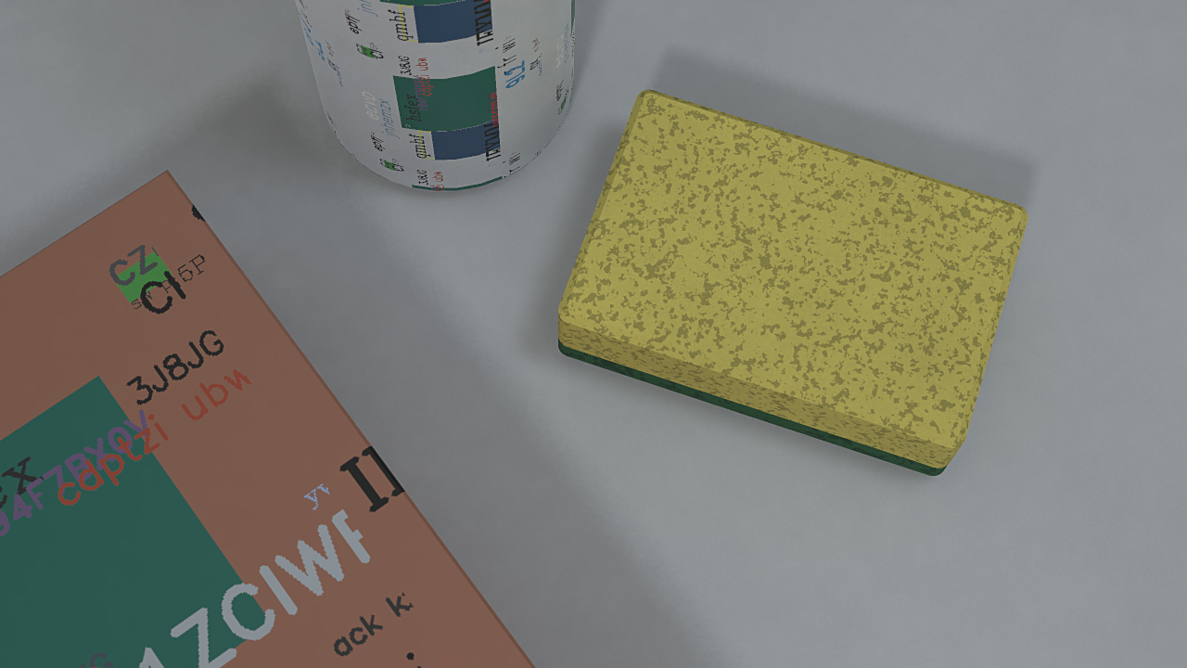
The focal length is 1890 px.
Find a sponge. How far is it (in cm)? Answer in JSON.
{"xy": [792, 282], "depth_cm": 45.0}
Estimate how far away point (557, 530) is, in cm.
45.6
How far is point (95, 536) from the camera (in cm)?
39.7
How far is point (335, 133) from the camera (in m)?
0.48
